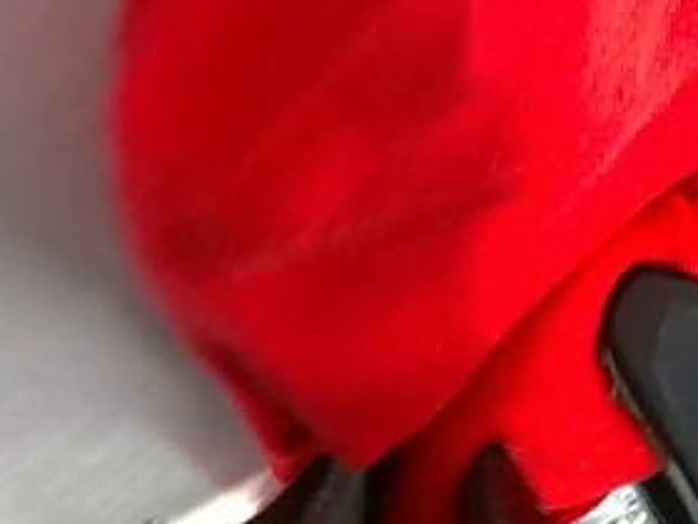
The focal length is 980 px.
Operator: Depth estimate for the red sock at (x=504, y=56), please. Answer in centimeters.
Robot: About 8.7 centimeters from the camera.
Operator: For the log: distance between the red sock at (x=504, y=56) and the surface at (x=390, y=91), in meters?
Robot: Around 0.012 meters.
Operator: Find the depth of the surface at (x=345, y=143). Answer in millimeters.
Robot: Approximately 85 millimeters.
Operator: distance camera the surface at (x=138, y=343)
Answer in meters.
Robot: It's about 0.089 meters away.
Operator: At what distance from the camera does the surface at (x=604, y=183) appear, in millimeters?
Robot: 123 millimeters.
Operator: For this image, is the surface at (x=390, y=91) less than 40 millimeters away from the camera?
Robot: no
